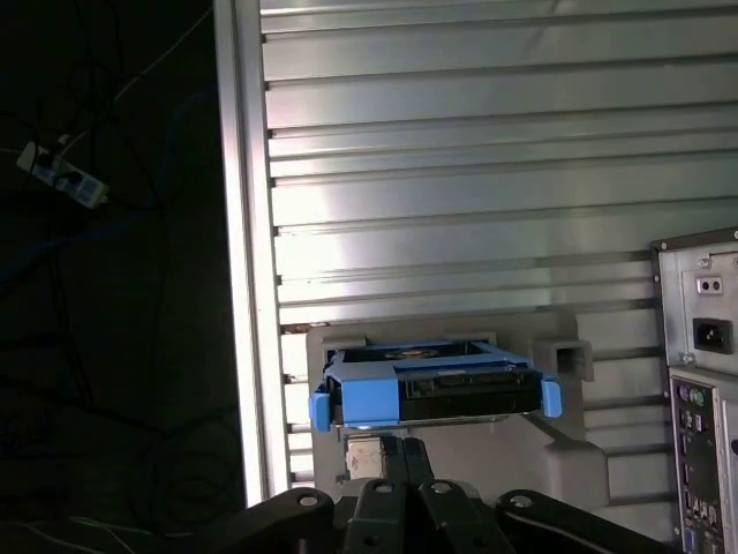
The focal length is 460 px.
(1) Looking at this photo, would you say pixel [452, 299] is nearer to the camera than the disk located at [461, 391]? Write 1 for yes and 0 for no.
Solution: 0
(2) So which is further, pixel [521, 100] or pixel [200, 411]?
Solution: pixel [200, 411]
(3) What depth would a depth sensor at the camera report for pixel [150, 314]? (in centimetres) Roughly is fine.
Solution: 118 centimeters
(4) Is pixel [394, 321] nearer to the camera than pixel [197, 172], or the other way round?
Solution: pixel [394, 321]
(5) how far is it pixel [200, 411] to pixel [197, 172]
(in centimetres) Roughly is fine.
Solution: 62 centimeters
